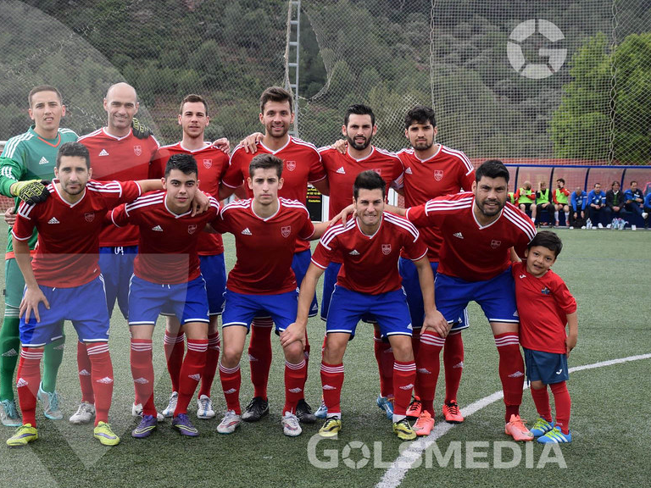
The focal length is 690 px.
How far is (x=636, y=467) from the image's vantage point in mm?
3473

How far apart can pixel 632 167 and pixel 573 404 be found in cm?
1842

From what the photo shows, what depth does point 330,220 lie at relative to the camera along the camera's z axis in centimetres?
418

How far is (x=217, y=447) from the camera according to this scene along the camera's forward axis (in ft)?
11.7

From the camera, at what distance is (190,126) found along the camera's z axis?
4.32m

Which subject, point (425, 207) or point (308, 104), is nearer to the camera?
point (425, 207)

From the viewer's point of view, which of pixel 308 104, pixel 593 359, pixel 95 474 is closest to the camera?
pixel 95 474

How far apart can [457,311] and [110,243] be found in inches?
85.3

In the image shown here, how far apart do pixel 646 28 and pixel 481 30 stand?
18.6 feet

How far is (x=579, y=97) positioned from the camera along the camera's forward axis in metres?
21.2

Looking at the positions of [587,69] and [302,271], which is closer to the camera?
[302,271]

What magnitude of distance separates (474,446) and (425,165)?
183 cm

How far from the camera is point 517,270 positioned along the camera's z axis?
4.11m

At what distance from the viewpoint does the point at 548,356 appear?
3.85 meters

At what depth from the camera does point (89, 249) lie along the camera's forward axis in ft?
12.7

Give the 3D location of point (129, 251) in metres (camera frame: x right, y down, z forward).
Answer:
(-1.22, 0.04, 4.22)

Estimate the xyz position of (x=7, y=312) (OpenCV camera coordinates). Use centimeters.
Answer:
(-190, 41, 400)

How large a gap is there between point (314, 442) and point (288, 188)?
5.48ft

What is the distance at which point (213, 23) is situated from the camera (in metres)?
24.0

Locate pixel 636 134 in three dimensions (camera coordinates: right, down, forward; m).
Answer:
(10.60, -3.75, 24.05)

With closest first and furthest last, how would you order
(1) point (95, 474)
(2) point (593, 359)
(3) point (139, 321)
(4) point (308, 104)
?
(1) point (95, 474) → (3) point (139, 321) → (2) point (593, 359) → (4) point (308, 104)

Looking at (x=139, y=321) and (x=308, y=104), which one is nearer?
(x=139, y=321)

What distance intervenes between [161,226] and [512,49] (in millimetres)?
20817
